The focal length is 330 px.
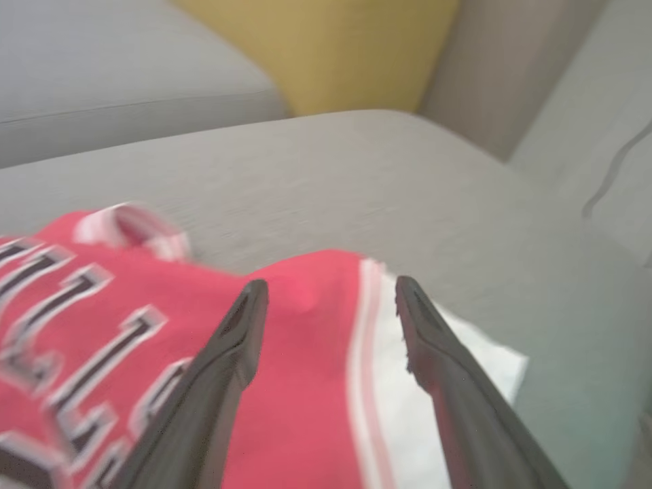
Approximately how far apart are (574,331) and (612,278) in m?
0.140

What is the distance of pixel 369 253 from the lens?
295 millimetres

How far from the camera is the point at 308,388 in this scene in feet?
0.621

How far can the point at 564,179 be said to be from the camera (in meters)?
0.813

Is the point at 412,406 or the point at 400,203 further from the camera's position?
the point at 400,203

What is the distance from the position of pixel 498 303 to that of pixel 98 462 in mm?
308

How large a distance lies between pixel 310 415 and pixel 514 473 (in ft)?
0.482

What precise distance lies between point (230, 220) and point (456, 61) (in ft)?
2.198

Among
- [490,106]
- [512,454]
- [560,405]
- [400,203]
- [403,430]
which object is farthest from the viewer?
[490,106]

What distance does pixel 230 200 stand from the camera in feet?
1.005

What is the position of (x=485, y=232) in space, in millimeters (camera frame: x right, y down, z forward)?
(183, -14, 378)

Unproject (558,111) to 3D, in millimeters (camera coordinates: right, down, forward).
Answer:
(542, -311, 763)

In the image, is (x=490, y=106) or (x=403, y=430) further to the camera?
(x=490, y=106)

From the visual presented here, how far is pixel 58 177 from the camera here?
288 millimetres

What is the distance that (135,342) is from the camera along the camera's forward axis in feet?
0.605

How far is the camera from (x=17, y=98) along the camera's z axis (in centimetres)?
42.2

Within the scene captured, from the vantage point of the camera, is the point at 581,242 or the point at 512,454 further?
the point at 581,242

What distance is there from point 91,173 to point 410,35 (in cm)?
63.0

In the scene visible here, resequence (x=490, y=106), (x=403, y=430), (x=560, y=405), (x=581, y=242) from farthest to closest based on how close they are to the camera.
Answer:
(x=490, y=106) → (x=581, y=242) → (x=560, y=405) → (x=403, y=430)

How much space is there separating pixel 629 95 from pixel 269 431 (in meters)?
0.954

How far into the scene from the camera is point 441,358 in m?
0.072

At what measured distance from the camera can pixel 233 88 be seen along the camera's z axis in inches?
23.70

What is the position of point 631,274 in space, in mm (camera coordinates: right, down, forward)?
(382, 37, 396)
